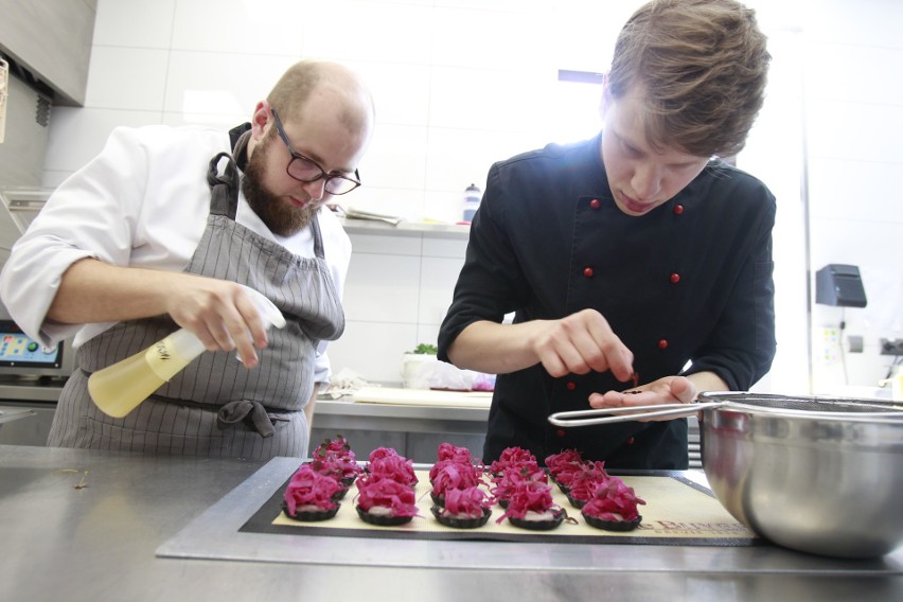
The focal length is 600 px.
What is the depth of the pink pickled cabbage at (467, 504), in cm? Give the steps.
Endpoints: (443, 505), (490, 501)
Real size ≈ 6.4 cm
Size in pixels = sqrt((490 - 443)^2 + (505 - 501)^2) = 47 px
Depth = focal length * real size / size in pixels = 600 * 6.4 / 47 = 81.7 cm
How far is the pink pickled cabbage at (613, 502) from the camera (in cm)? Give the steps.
Endpoints: (585, 502), (645, 502)
Real size ≈ 8.4 cm
Size in pixels = 645 - 585 = 60 px
Depth = focal length * real size / size in pixels = 600 * 8.4 / 60 = 84.0 cm
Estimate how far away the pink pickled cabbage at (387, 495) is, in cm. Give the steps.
Endpoints: (358, 493), (415, 500)
Real size ≈ 8.1 cm
Size in pixels = sqrt((415 - 358)^2 + (500 - 493)^2) = 57 px
Depth = focal length * real size / size in pixels = 600 * 8.1 / 57 = 85.3 cm
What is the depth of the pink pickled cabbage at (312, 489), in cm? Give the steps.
Endpoints: (283, 493), (341, 492)
Real size ≈ 7.9 cm
Size in pixels = sqrt((341 - 283)^2 + (493 - 492)^2) = 58 px
Depth = focal length * real size / size in pixels = 600 * 7.9 / 58 = 81.7 cm
